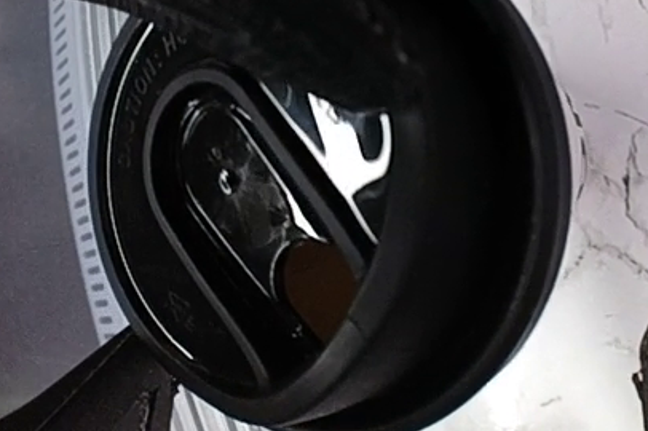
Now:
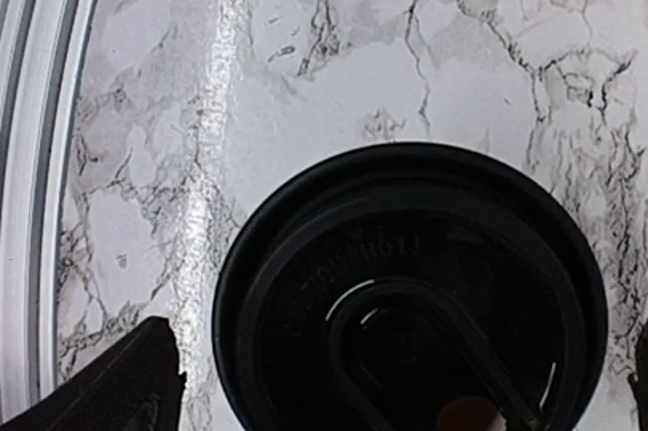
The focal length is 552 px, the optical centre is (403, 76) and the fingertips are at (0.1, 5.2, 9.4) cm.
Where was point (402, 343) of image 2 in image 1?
[217, 158]
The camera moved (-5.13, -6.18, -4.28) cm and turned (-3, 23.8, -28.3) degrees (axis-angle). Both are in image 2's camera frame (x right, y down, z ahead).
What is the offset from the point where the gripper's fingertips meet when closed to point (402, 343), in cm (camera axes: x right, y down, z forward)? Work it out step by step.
Same point in image 1: (217, 158)
Lens distortion: large, but it has little effect on this depth
With the camera's turn undone = (217, 158) rotated by (3, -23.8, 28.3) degrees = (-106, -44)
Parallax in x = -106 - 402 = -508 px
Pixels from centre = -106 - 403 = -509 px
Depth = (focal length × move right - pixels from centre × move ahead) / parallax = (552 × (-5.13) - (-509) × (-4.28)) / (-508) = (-2831.76 - 2178.52) / (-508) = -5010.28 / (-508) = 9.9 cm
Right of the camera ≈ 0.0 cm
Down from the camera ≈ 5.2 cm
From the fingertips = (right, down, depth) - fingertips = (0.0, 5.2, 9.9) - (0.1, 5.2, 9.4) = (-0.1, 0.0, 0.5) cm
Would closing now pinch that exact spot? yes
